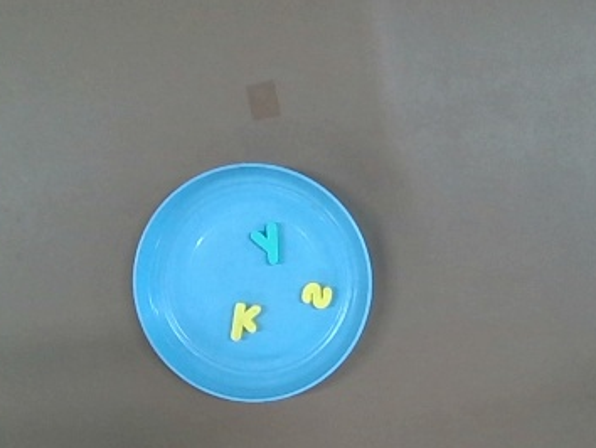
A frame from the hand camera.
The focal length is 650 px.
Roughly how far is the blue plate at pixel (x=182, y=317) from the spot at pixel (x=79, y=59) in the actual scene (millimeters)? 234 mm
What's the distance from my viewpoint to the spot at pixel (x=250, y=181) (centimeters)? 54.6 cm
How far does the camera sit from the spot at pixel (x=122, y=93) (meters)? 0.561 m
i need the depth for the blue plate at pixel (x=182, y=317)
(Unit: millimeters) 557 mm
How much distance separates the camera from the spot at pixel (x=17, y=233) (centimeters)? 56.9 cm
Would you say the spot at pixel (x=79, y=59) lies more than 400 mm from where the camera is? yes
